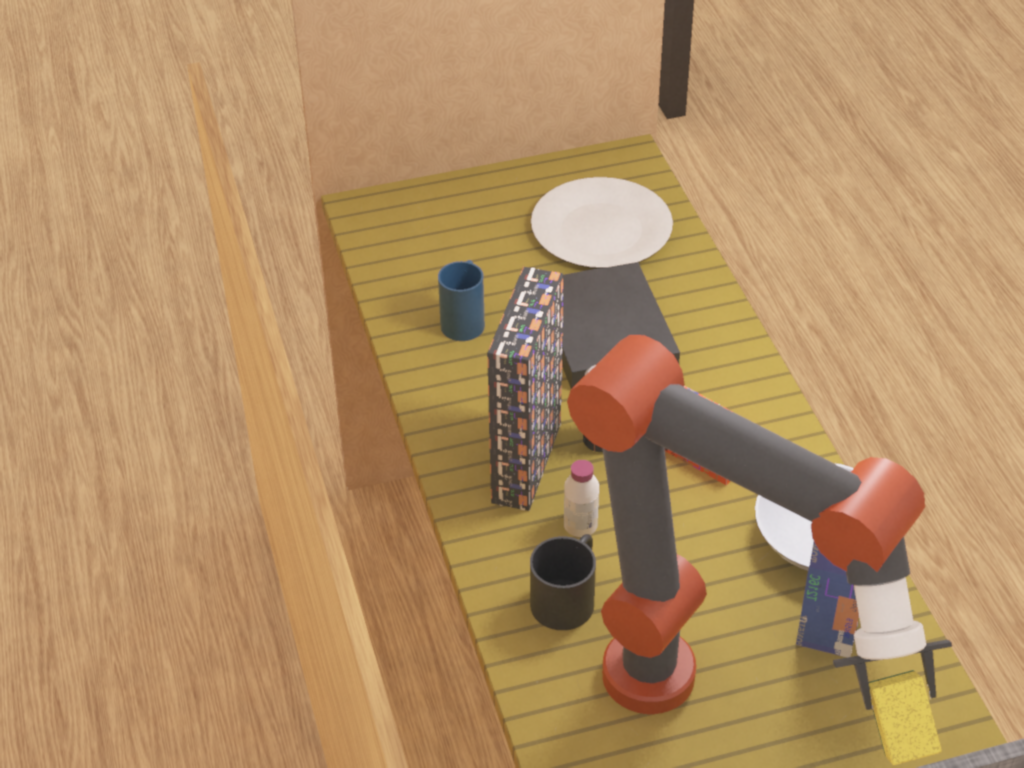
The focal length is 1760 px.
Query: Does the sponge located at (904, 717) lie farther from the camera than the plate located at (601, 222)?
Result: No.
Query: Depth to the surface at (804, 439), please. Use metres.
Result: The depth is 2.53 meters.
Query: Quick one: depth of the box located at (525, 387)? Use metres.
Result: 2.27 meters from the camera.
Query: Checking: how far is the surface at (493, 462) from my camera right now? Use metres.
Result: It's 2.39 meters away.
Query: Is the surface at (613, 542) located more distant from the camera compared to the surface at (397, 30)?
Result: No.
